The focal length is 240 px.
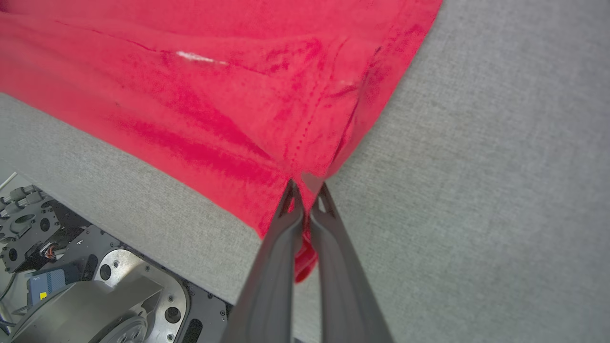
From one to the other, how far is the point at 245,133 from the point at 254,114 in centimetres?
1.2

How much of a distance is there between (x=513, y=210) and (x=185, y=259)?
20.5 centimetres

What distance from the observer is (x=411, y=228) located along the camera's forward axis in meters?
0.128

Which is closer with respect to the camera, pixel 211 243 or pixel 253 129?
pixel 253 129

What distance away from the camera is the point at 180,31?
0.147 meters

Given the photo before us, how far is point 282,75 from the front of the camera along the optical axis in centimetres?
13.2

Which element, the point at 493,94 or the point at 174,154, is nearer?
the point at 493,94

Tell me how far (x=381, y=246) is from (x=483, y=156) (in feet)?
0.241

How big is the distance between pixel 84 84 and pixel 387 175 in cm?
21.0

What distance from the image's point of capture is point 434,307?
0.127 meters

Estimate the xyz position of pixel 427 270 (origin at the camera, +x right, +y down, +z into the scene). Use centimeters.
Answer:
(6.9, 5.8, 12.7)

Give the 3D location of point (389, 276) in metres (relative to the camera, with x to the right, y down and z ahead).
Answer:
(0.049, 0.062, 0.131)

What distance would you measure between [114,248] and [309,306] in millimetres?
410

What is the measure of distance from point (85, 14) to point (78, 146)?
0.094m

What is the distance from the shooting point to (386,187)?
0.129 metres

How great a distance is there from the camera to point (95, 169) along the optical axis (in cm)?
16.6

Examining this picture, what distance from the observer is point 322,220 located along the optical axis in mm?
78

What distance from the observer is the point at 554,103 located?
0.386 ft

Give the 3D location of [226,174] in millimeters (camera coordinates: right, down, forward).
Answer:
(-47, 4, 142)

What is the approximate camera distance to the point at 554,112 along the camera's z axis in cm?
11.8

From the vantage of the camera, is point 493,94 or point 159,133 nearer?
point 493,94
